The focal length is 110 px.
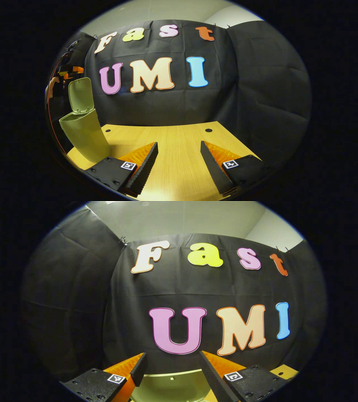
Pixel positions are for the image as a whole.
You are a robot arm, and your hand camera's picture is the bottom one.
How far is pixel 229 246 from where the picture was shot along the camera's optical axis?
0.644m

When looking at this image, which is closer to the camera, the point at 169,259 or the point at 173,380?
the point at 173,380

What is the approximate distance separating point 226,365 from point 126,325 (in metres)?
0.615

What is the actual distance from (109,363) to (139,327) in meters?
0.431

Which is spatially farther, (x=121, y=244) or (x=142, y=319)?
(x=121, y=244)

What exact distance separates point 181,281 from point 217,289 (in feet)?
0.679

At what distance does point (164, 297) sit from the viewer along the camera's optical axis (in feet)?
1.872

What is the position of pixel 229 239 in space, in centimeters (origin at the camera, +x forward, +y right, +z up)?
(66.6, 44.9, 61.5)

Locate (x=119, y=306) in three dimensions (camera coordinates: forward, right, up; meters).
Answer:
(0.591, -0.386, -0.031)

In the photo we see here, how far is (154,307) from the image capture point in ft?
1.842

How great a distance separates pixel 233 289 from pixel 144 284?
1.780 feet

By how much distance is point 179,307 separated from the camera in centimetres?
54.6

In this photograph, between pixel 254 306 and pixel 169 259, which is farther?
pixel 169 259

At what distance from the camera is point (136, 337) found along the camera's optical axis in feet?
1.759

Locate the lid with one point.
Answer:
(169, 388)

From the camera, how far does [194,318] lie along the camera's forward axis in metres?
0.518

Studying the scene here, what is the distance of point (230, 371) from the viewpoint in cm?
7.1

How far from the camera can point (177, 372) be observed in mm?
461
